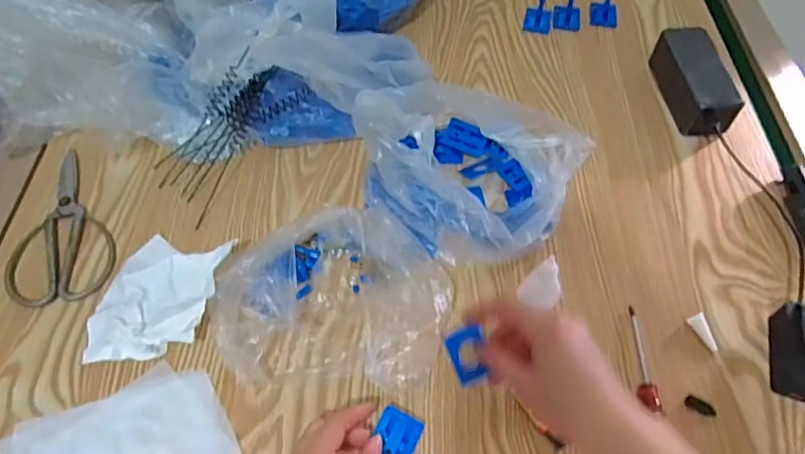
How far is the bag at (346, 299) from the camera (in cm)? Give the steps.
Endpoints: (210, 303), (451, 302)
Real size ≈ 21.0 cm
Size in pixels = sqrt((451 - 210)^2 + (303 - 302)^2) = 241 px
Focal length ≈ 580 px
Distance = focal length * real size / size in pixels = 580 * 21.0 / 241 = 50.5 cm
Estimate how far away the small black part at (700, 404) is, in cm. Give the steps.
Endpoints: (684, 398), (717, 414)
Real size ≈ 3.0 cm
Size in pixels = sqrt((717 - 684)^2 + (414 - 398)^2) = 37 px
Distance = focal length * real size / size in pixels = 580 * 3.0 / 37 = 47.0 cm
